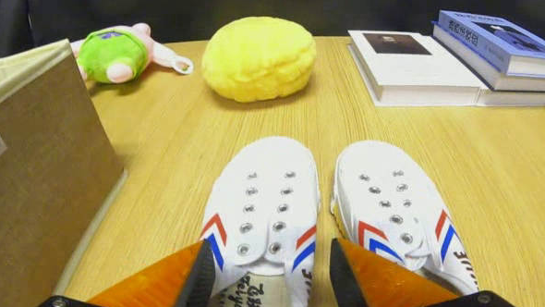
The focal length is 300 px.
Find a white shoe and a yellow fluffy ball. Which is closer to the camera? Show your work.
White shoe: at (385, 201), depth ≈ 19.7 cm
Yellow fluffy ball: at (258, 57), depth ≈ 36.2 cm
Depths: 19.7 < 36.2
Closer: white shoe
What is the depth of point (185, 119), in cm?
40.4
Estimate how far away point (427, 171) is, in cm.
27.7
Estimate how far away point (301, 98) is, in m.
0.425
